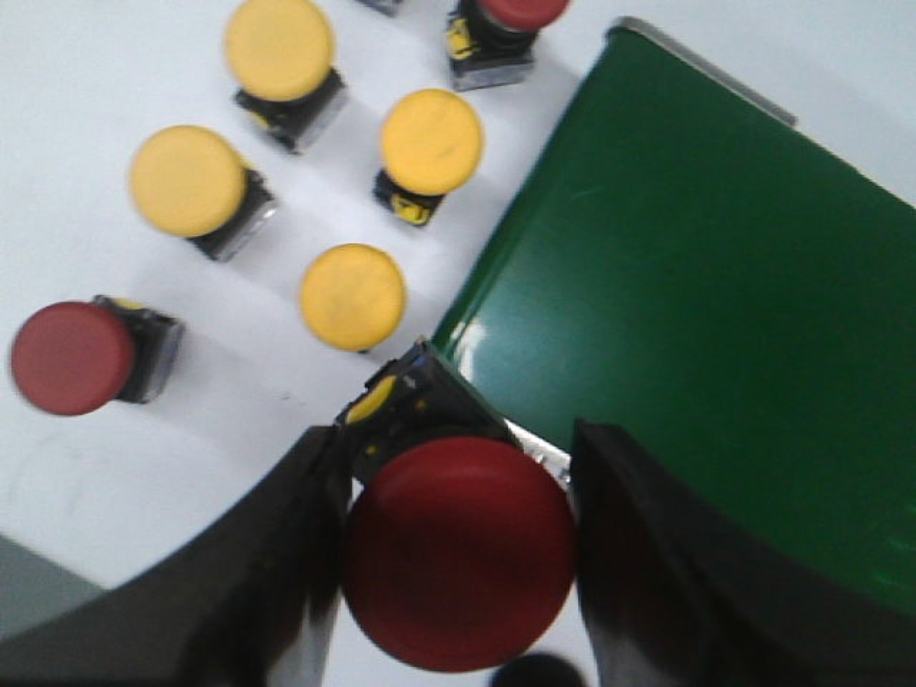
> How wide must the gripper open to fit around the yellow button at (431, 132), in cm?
3.6 centimeters
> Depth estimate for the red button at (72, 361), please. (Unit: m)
0.236 meters
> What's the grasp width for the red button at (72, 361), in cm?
3.8 centimeters
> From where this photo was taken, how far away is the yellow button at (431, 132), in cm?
25.3 centimeters
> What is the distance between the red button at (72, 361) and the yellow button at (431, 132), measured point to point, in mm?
145 millimeters
